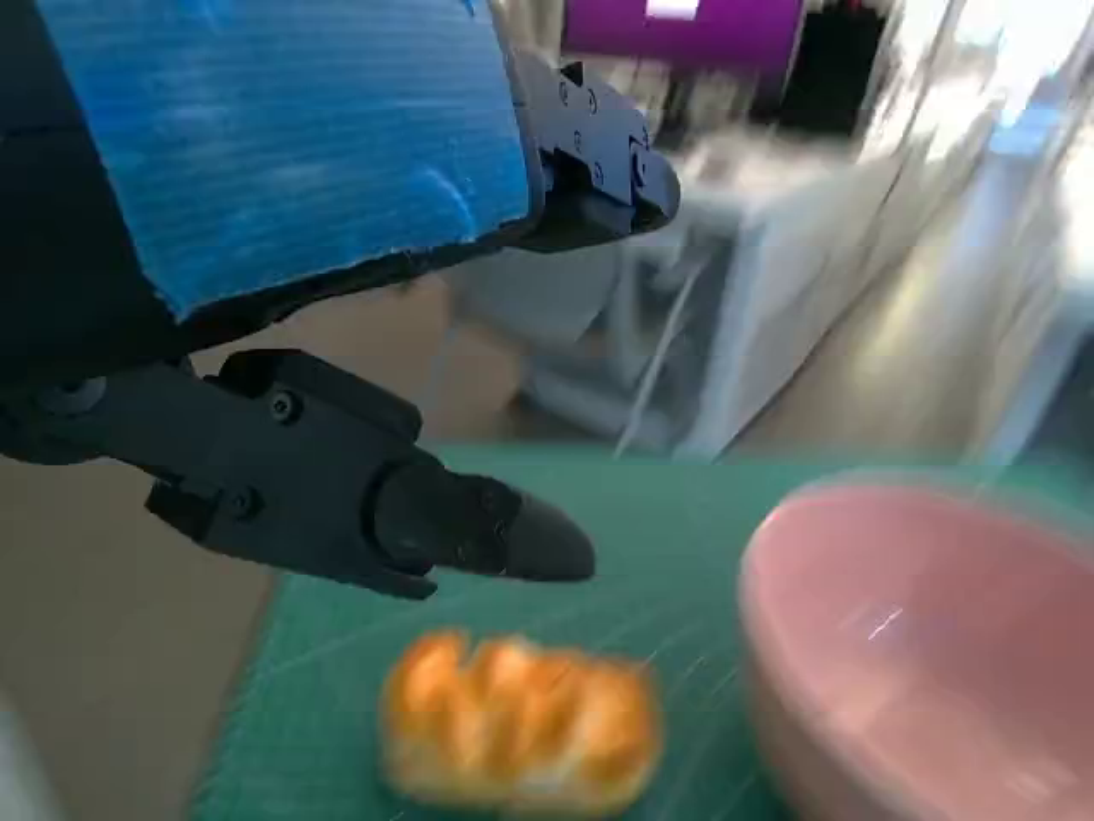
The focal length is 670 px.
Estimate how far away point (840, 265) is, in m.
1.68
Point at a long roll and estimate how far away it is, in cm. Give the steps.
Pixel: (517, 724)
Opposite edges: (382, 711), (661, 739)
Size in pixels = √((661 - 382)² + (739 - 711)²) = 280 px
Real size ≈ 11.0 cm
Depth = focal length × real size / size in pixels = 670 × 11.0 / 280 = 26.3 cm
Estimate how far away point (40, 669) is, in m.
1.02
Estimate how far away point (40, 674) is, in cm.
101.5
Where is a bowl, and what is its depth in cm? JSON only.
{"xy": [932, 635], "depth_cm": 31.9}
